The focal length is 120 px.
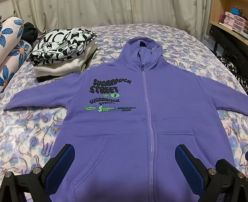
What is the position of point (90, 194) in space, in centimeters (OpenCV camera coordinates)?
(-6.5, 17.6, 17.1)

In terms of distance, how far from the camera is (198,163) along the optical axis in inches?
2.76

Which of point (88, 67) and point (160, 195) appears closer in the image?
point (160, 195)

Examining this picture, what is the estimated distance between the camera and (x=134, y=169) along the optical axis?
214 millimetres

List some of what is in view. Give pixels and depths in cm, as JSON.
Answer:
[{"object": "purple zip-up hoodie", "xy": [143, 119], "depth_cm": 31.6}]

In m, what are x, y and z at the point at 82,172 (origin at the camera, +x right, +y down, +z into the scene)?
(-0.087, 0.145, 0.205)

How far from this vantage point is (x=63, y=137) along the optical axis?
27.6 cm

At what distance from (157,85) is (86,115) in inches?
10.13

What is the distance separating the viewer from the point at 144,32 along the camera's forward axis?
34.17 inches

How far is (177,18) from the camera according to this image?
108.8 centimetres

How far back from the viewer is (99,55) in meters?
0.597

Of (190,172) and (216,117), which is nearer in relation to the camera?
(190,172)

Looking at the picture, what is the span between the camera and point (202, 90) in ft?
1.285

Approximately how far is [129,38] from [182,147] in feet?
2.620

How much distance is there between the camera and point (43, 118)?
333mm

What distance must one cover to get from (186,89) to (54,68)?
0.554m
